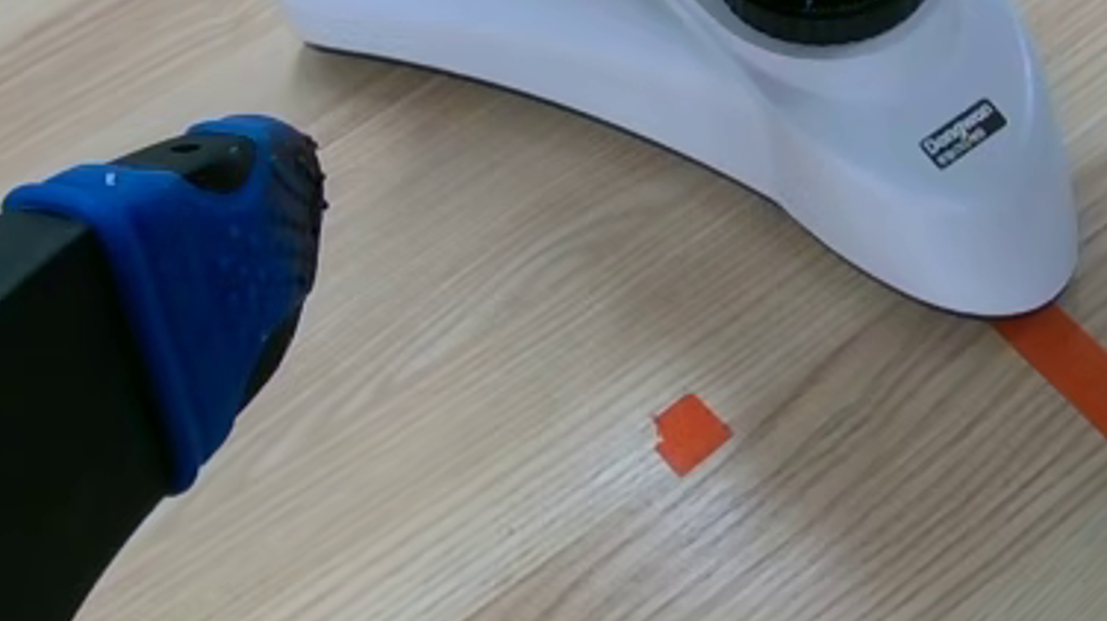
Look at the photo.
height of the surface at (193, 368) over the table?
It's 0.232 metres up.

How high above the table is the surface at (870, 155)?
It's 0.057 metres up.

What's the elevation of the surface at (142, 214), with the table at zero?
It's 0.246 metres up.

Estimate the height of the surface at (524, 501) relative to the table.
It's 0.000 metres up.

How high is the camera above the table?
It's 0.314 metres up.

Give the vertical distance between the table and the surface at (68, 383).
It's 0.245 metres up.

